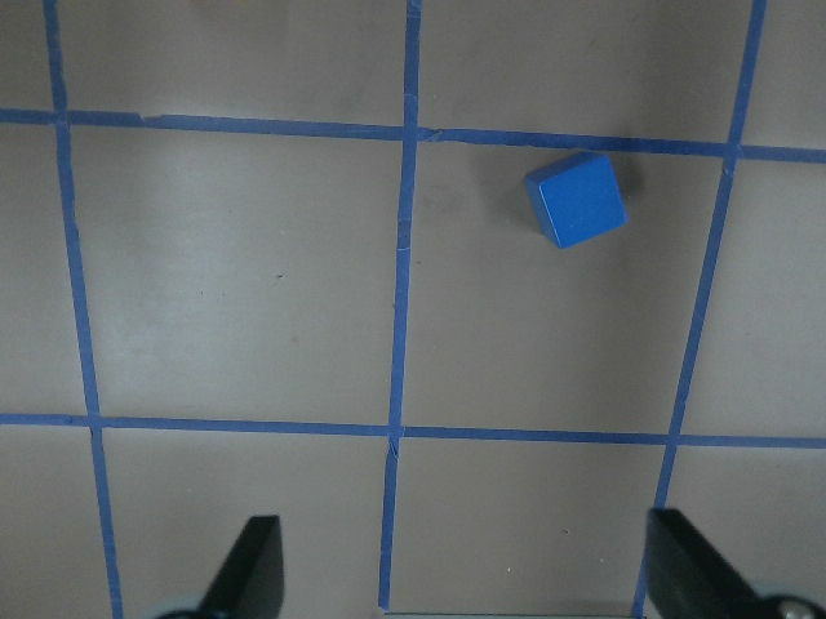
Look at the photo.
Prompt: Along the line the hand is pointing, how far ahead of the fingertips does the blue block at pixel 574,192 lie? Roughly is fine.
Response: Approximately 25 centimeters.

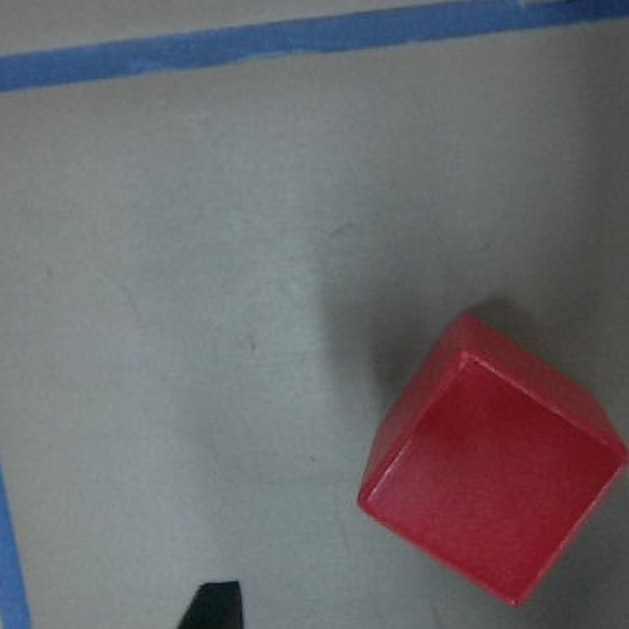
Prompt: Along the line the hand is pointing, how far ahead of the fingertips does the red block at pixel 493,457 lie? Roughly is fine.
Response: Approximately 3 centimeters.

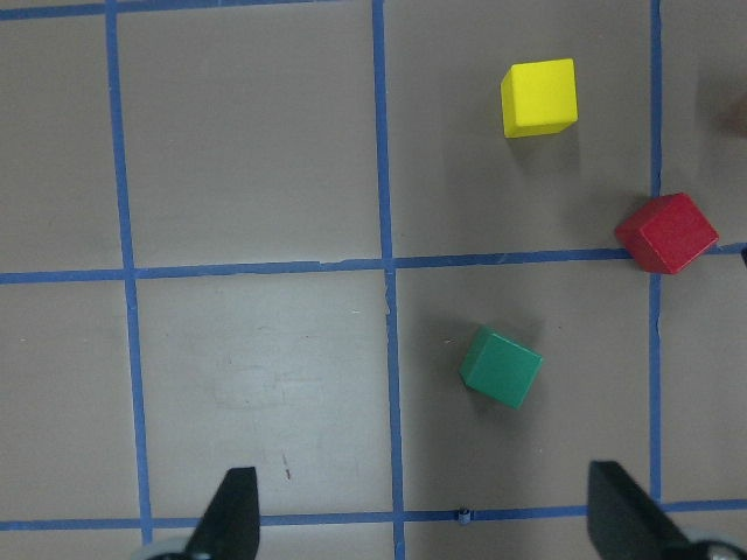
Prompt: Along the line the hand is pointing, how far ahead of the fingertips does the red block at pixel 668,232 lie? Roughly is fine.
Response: Approximately 29 centimeters.

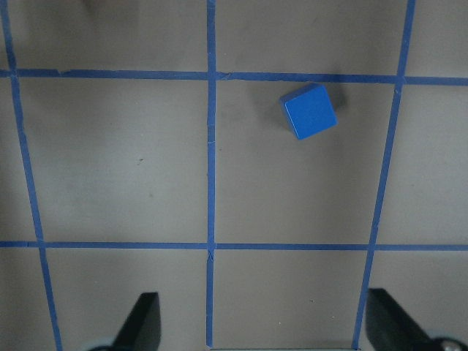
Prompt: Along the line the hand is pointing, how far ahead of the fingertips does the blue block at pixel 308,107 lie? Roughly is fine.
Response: Approximately 24 centimeters.

